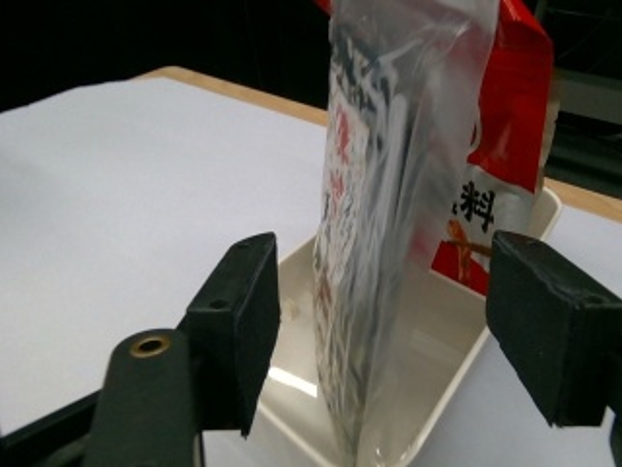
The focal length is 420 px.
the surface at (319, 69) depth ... 1.702 m.
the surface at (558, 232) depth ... 0.384 m.
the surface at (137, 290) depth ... 0.351 m.
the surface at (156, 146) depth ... 0.531 m.
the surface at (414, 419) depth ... 0.253 m.
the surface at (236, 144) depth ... 0.529 m.
